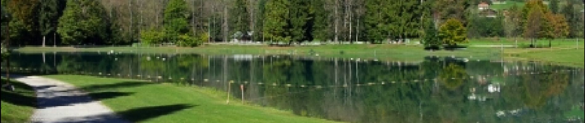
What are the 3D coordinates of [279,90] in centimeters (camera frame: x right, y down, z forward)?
(-83, 187, 4066)

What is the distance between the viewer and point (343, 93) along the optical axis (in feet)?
128

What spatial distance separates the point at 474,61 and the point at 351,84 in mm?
32192

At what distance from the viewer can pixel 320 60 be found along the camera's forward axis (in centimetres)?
7612

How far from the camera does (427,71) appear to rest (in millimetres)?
57344

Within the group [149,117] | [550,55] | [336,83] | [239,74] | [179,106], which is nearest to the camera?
[149,117]

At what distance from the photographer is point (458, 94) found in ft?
126

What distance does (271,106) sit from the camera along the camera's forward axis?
32250 millimetres

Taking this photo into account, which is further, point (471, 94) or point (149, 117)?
point (471, 94)

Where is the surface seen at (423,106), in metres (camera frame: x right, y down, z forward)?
(6.65, 2.30, 32.50)

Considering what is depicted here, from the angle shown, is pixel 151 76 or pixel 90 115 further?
pixel 151 76

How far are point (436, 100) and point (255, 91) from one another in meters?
11.6

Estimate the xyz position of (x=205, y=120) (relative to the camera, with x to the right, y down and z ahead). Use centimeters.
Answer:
(-315, 215, 2328)

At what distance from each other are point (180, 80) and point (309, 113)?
20768 millimetres

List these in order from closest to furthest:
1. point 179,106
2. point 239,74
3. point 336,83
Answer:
point 179,106 < point 336,83 < point 239,74

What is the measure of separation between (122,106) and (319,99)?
12164mm

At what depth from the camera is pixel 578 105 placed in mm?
31281

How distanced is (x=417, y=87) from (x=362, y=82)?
4.91 metres

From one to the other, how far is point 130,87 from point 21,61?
4270 centimetres

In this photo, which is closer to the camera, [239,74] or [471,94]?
[471,94]

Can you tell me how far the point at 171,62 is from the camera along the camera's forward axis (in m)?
75.5

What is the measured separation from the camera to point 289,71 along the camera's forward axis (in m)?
58.7

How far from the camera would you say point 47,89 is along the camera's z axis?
35781mm
